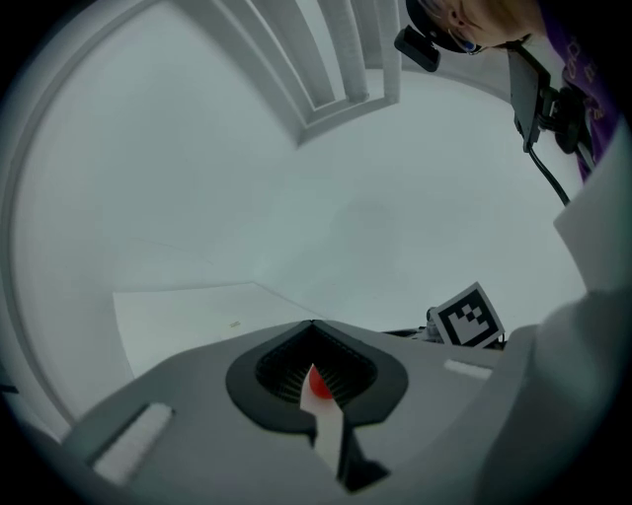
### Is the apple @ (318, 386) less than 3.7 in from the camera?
No

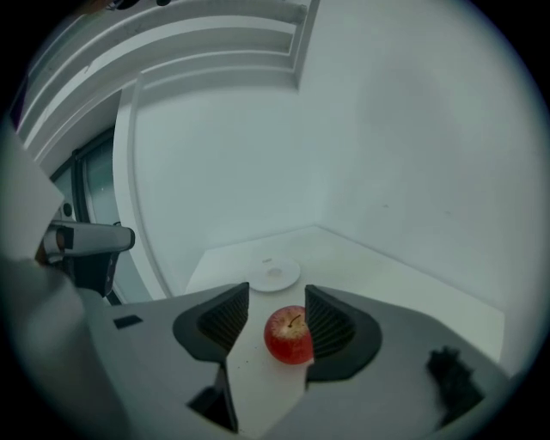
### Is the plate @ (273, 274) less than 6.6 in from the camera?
No

